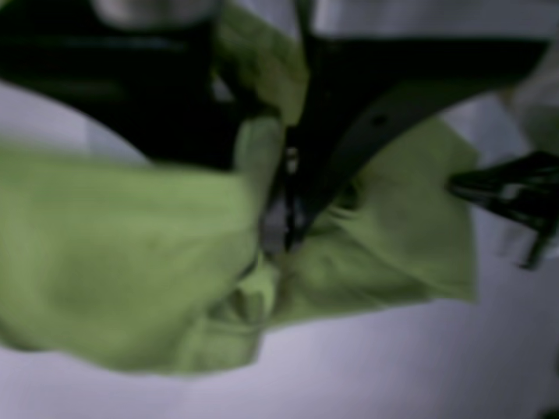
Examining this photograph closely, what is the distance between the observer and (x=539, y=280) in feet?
1.633

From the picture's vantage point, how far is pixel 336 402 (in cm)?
26.5

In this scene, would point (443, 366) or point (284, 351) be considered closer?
point (284, 351)

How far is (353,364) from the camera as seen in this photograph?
0.898ft

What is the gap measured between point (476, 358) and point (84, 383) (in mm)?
427

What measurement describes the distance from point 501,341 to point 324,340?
326 mm

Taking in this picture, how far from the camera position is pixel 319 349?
0.248m

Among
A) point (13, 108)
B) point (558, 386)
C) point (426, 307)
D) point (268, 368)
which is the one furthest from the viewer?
point (558, 386)

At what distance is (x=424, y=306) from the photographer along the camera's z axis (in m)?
0.329

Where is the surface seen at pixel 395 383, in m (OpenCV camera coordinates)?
(0.109, 0.165, 0.308)

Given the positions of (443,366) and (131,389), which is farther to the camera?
(443,366)

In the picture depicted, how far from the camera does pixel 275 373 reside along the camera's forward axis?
227mm

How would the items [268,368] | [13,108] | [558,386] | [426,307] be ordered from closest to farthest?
[13,108] < [268,368] < [426,307] < [558,386]

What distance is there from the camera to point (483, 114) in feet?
1.205

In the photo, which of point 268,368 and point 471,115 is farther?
point 471,115

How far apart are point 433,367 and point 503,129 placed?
0.937 feet

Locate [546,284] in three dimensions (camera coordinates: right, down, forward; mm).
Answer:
(411, 117, 517)

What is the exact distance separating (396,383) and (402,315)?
6.5 cm

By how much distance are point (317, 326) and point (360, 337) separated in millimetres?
61

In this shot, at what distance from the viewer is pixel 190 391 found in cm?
19.1

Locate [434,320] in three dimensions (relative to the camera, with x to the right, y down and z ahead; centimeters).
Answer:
(16.1, 11.6, 34.2)

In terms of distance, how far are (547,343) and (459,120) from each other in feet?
1.481

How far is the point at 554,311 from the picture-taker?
55.1 centimetres
